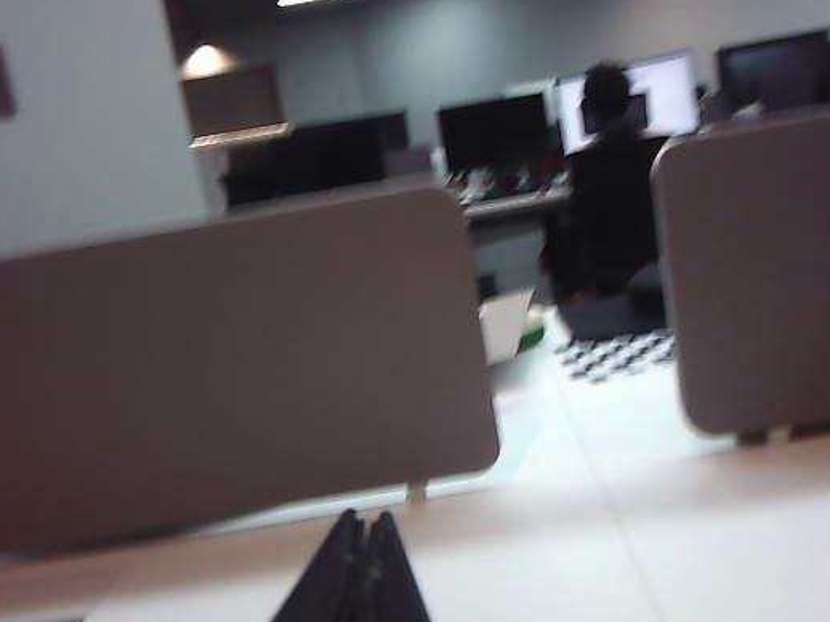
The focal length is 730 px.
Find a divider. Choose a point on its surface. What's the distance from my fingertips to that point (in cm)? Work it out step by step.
Where the fingertips would meet: pixel (370, 542), depth ≈ 9.6 cm
Divider: pixel (205, 356), depth ≈ 76.8 cm
Ahead = object depth - fingertip depth = 76.8 - 9.6 = 67.2 cm
Right of the fingertips ≈ -23.6 cm
Down from the fingertips ≈ 6.6 cm
Straight-line distance = sqrt(ahead^2 + right^2 + down^2) = sqrt(67.2^2 + (-23.6)^2 + 6.6^2) = 71.5 cm
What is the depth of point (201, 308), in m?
0.756
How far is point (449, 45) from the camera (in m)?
5.802
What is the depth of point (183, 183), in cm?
252.0
